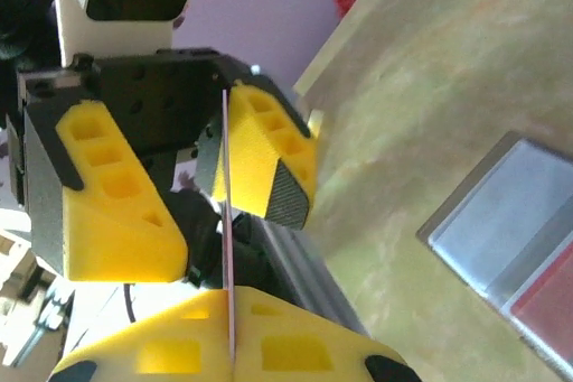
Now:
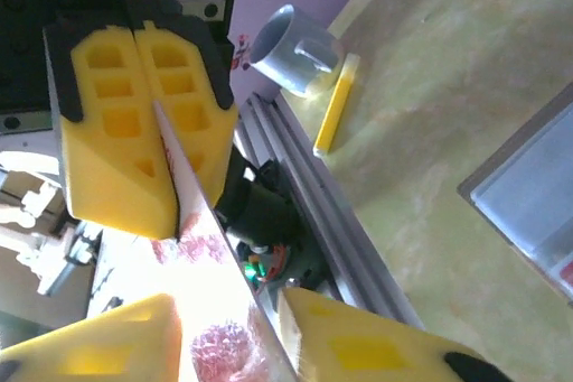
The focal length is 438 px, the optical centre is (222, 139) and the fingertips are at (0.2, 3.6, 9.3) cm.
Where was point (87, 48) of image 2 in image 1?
[69, 122]
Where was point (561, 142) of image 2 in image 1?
[503, 187]
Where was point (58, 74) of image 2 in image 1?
[49, 148]
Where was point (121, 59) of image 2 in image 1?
[101, 129]
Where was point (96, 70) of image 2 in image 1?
[82, 141]
